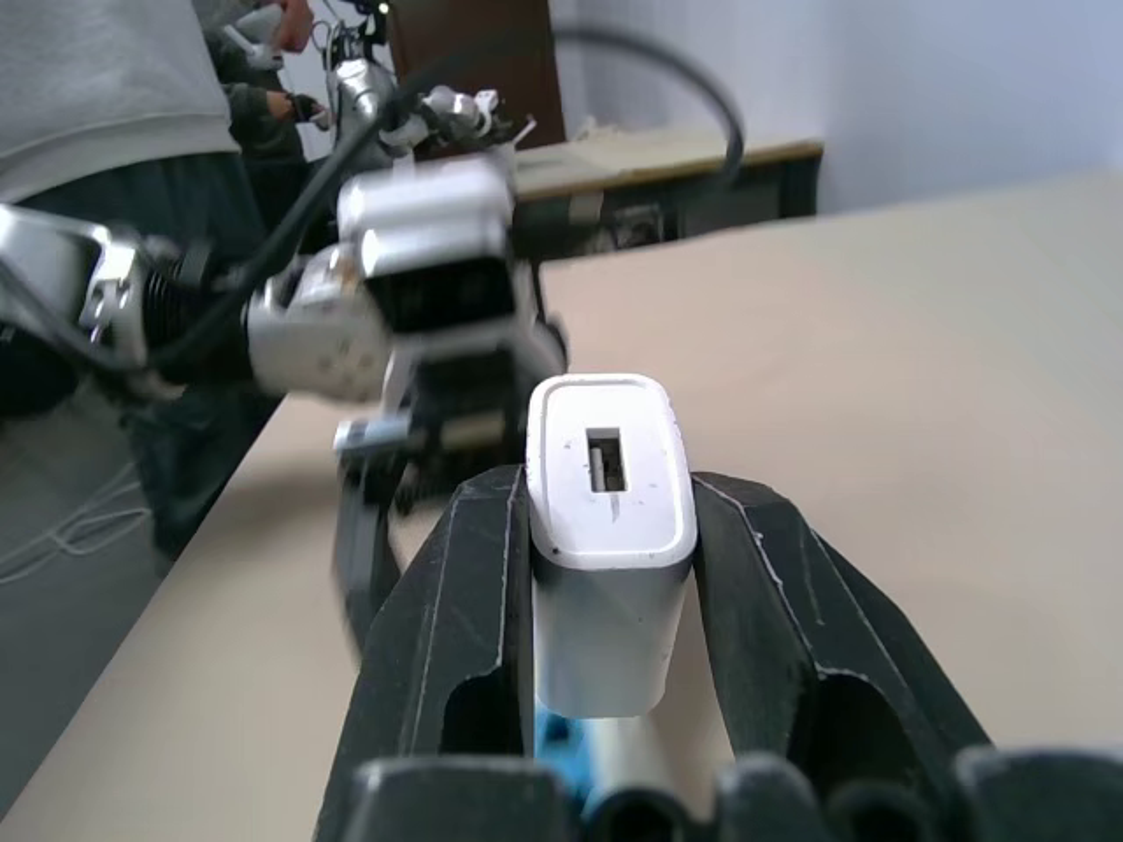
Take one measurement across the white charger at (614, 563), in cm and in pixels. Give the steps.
Physical size ≈ 5.4 cm
Endpoints: (605, 375), (622, 716)
Size in the image = √((622 − 605)² + (716 − 375)²) = 341 px
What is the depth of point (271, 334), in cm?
27.5
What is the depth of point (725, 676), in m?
0.08
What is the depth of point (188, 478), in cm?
89.4
